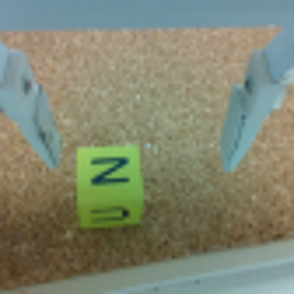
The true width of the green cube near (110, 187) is 1.3 inches.
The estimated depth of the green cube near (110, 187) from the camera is 7.7 inches.
